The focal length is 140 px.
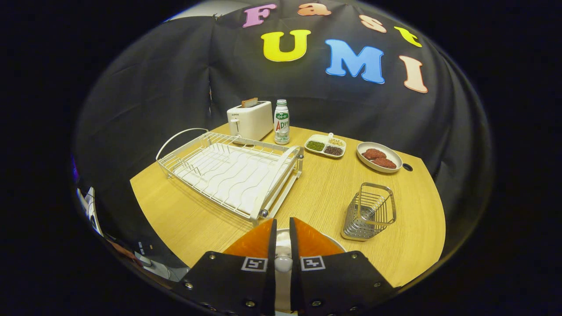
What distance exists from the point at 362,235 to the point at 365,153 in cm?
36.9

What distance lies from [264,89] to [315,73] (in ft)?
1.021

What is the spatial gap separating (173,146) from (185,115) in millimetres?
235

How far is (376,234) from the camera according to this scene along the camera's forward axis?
19.3cm

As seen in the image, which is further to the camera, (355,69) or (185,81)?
(185,81)

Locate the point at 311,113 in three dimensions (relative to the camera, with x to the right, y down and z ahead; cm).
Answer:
(14.6, -32.2, 75.9)

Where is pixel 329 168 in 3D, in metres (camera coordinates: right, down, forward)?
(0.137, 0.017, 0.436)

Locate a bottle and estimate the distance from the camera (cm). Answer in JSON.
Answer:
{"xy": [282, 122], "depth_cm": 50.2}

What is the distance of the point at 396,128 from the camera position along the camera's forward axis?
60.9cm

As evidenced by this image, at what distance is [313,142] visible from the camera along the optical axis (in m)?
0.564

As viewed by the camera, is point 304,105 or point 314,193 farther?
point 304,105

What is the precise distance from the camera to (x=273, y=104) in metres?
0.780

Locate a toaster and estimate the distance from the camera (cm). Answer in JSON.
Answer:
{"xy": [250, 120], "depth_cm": 48.0}

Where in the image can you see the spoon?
[283,263]

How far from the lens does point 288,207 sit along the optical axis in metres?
0.305

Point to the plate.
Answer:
(334, 242)

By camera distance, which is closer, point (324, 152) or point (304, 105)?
point (324, 152)

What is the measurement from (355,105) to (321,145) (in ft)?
1.259

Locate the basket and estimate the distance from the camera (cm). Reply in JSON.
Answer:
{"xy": [369, 212], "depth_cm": 26.6}

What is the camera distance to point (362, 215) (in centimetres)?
26.3

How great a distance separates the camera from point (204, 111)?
82.3 centimetres

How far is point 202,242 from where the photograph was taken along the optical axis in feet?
0.693

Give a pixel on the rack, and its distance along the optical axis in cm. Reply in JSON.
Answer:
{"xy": [231, 173], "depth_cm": 38.6}
